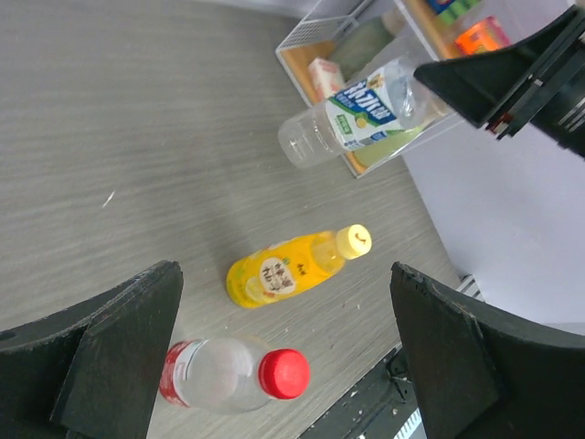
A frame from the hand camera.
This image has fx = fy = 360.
If the end effector travels 7 in straight along where it's pointed, does it stop short of the bottle near (283, 270)? Write 1 for yes and 0 for no.
0

Check whether the cap near (285, 369) sits less than 9 in away from the jaw tips. Write 1 for yes and 0 for no.
1

